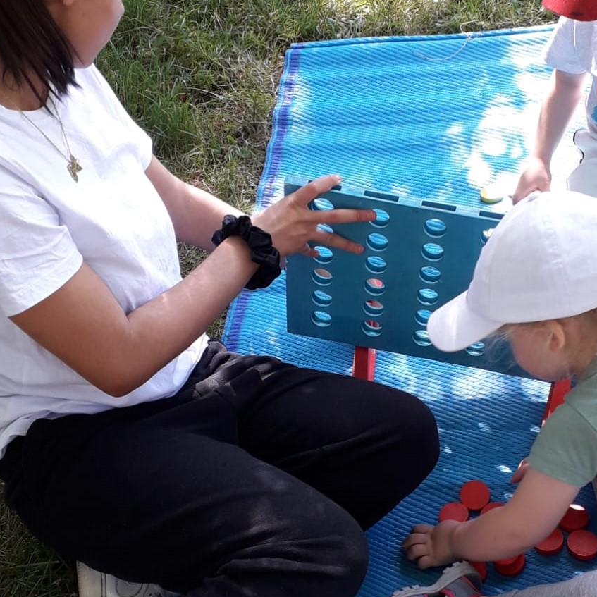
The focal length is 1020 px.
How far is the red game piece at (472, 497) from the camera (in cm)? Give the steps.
Edges: (474, 480), (474, 511)
Real span ≈ 6.1 cm
Span in the image = 511 − 480 = 31 px
Depth = focal length × real span / span in the image = 1020 × 6.1 / 31 = 200.7 cm
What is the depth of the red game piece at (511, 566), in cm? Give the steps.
Edges: (493, 568), (526, 559)
Real span ≈ 6.2 cm
Span in the image = √((526 − 493)² + (568 − 559)²) = 34 px
Depth = focal length × real span / span in the image = 1020 × 6.2 / 34 = 186.0 cm
